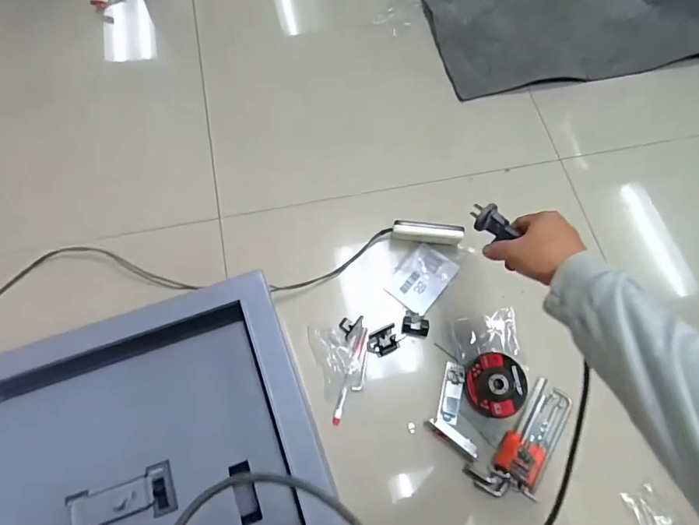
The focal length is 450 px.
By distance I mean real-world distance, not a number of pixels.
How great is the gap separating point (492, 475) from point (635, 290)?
352 mm

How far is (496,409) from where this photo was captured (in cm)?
63.9

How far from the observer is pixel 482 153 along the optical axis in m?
0.79

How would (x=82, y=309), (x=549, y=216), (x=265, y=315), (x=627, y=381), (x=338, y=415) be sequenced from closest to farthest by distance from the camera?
(x=627, y=381) < (x=549, y=216) < (x=265, y=315) < (x=338, y=415) < (x=82, y=309)

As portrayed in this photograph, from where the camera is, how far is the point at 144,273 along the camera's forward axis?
0.69m

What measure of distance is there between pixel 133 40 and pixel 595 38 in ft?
2.96

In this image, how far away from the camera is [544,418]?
630 millimetres

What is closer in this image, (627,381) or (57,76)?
(627,381)

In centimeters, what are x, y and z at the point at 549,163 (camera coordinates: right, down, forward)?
(34.8, -17.3, 79.2)

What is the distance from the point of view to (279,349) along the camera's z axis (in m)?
0.52

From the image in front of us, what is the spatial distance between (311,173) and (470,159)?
0.903 feet

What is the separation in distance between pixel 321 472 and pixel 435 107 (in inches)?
25.03

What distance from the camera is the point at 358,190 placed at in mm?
767

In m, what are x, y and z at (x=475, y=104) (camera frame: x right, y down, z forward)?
(0.231, -0.290, 0.835)

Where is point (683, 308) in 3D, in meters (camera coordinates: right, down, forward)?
(1.090, 0.148, 1.481)

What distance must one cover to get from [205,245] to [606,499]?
680 mm

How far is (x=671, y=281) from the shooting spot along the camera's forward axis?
1.55 meters

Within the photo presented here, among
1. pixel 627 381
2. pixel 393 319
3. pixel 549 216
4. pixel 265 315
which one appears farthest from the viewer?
pixel 393 319

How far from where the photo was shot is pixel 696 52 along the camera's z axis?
32.81 inches

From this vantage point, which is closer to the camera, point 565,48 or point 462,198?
point 462,198

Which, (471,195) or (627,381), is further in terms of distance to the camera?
(471,195)

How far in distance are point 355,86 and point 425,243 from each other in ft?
1.03

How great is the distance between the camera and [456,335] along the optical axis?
671 mm
